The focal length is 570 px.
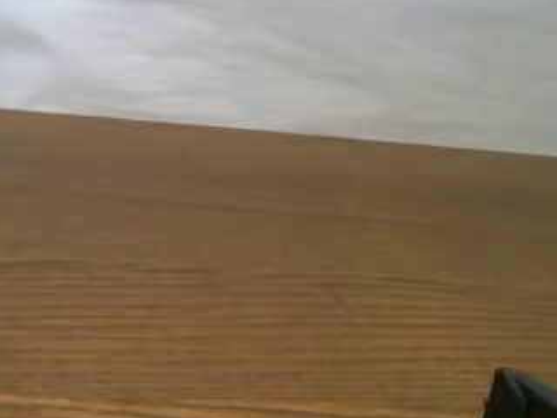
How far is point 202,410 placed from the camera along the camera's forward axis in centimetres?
30.0

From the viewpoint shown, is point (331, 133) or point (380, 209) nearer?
point (380, 209)

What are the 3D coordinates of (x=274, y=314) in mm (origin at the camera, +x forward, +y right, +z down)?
(380, -4, 70)

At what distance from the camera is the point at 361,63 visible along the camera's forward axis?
24.42 inches

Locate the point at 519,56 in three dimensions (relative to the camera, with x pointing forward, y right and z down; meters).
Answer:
(0.643, 0.253, -0.161)

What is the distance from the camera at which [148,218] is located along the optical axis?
0.448 metres

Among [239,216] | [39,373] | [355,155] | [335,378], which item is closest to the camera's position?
[39,373]

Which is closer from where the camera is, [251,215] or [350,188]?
[251,215]

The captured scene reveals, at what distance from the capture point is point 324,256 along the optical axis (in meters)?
0.449

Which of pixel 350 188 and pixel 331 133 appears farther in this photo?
pixel 331 133

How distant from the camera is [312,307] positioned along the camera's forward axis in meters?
0.394

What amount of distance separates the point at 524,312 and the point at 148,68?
0.414 meters

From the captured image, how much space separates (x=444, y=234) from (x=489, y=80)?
0.227 m

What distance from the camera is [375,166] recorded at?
24.10 inches

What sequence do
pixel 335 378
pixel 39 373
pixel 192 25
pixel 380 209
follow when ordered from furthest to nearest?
pixel 192 25, pixel 380 209, pixel 335 378, pixel 39 373

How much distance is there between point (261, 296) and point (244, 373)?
7.3 cm

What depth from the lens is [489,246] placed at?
20.19 inches

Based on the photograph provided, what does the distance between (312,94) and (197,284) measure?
12.28 inches

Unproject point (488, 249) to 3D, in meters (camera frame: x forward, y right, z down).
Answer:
(0.506, 0.176, 0.035)

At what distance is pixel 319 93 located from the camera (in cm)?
63.2

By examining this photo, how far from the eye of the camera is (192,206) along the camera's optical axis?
478 mm

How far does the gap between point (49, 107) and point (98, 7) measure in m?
0.119

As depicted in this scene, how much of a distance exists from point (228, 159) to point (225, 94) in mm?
90
